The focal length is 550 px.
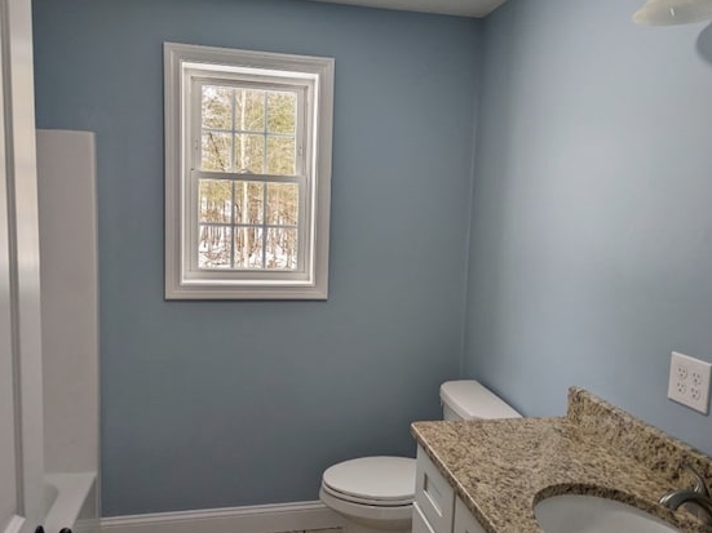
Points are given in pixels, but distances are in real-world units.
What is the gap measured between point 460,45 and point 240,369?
181 cm

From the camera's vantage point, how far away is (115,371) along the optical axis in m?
2.38

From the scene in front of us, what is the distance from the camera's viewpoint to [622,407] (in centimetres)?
159

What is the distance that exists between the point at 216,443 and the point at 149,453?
29 centimetres

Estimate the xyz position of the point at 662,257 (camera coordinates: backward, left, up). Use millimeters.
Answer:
(-1447, -810, 24)

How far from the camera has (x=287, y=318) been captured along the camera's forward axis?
252cm

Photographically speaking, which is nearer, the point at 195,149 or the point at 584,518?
the point at 584,518

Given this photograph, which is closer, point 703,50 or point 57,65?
point 703,50

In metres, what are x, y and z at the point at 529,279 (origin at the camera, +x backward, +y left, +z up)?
(-2.10, -0.67, -0.05)

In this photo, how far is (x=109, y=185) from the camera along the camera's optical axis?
7.53ft

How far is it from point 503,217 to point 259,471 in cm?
161

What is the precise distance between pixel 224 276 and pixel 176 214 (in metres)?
0.35

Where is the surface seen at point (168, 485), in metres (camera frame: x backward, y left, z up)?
(-2.48, 0.85, -1.00)

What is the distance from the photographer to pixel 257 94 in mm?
2515

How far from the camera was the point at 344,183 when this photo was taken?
2.51 m

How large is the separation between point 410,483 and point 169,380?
1.14 m

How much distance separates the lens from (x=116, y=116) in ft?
7.46

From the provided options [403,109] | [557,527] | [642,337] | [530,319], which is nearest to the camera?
[557,527]

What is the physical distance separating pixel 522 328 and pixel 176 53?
181 cm

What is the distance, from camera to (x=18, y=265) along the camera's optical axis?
0.87 metres

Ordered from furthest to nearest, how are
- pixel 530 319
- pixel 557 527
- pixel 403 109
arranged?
pixel 403 109
pixel 530 319
pixel 557 527

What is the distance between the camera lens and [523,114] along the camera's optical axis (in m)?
2.16
